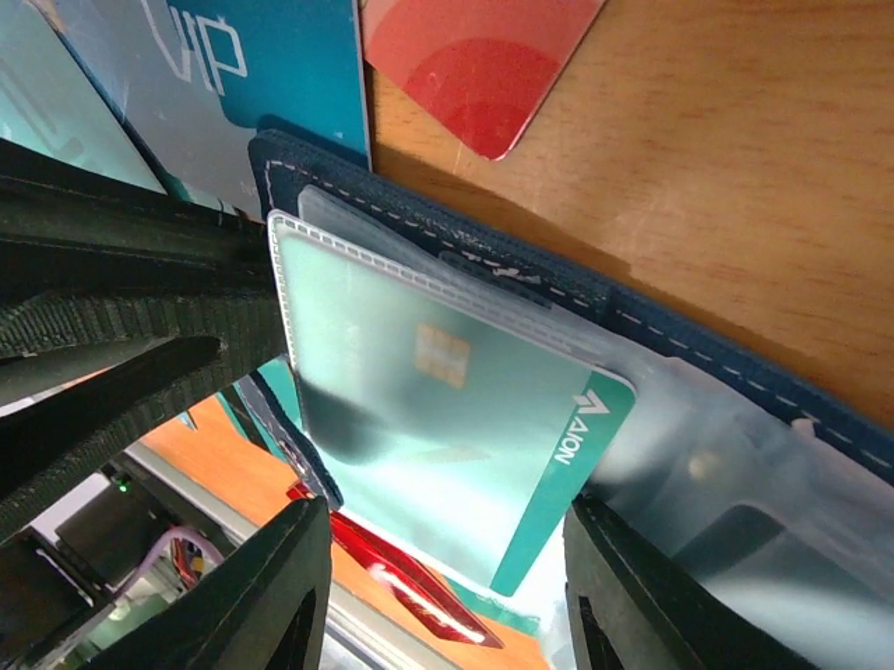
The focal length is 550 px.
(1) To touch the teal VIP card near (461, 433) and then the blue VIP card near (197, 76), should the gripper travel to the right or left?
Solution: left
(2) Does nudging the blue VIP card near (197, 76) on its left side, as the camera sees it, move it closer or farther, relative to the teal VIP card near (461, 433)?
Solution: closer
